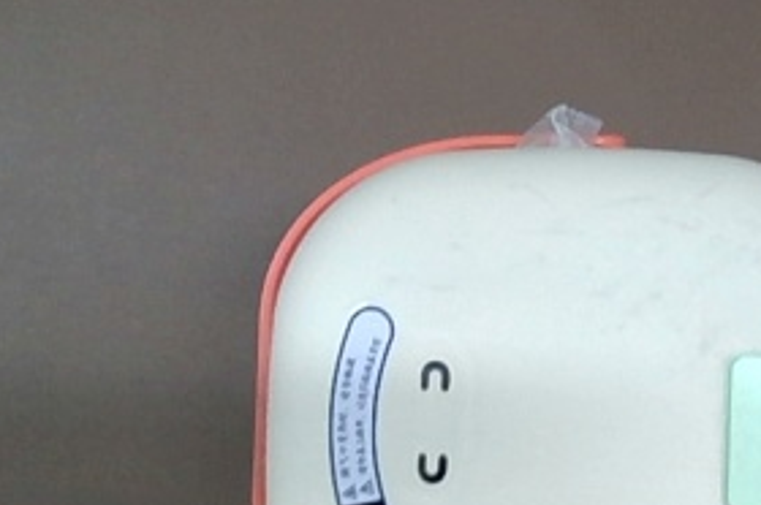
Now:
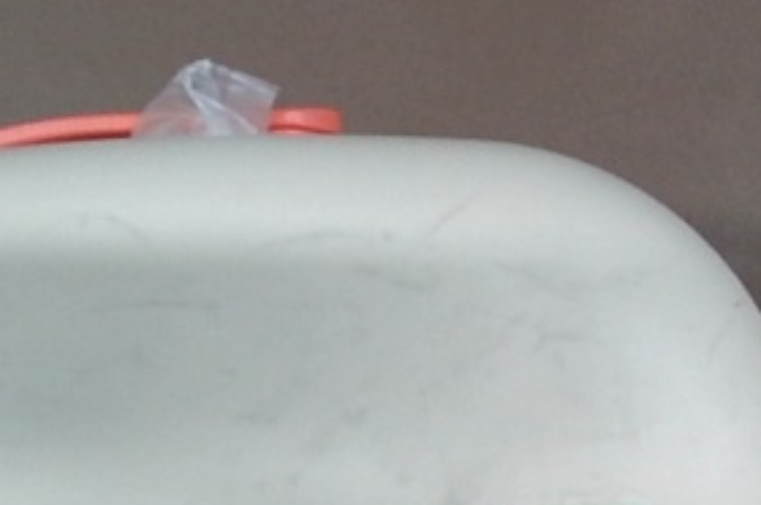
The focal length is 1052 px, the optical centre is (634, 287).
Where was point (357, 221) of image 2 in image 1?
[656, 192]
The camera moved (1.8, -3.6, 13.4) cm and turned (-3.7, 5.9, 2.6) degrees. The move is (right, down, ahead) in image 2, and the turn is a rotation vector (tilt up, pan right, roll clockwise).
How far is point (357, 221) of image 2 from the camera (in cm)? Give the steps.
Same point in image 1: (656, 192)
Lens distortion: small
Corrected for the turn = (656, 192) rotated by (3.7, -5.9, -2.6) degrees = (541, 124)
Disparity in x = 541 - 357 = 184 px
Pixels from centre = 541 - 634 = -93 px
Depth = (focal length * move right - pixels from centre * move ahead) / disparity = (1052 * 1.8 - (-93) * 13.4) / 184 = (1893.6 - (-1246.2)) / 184 = 3139.8 / 184 = 17.1 cm
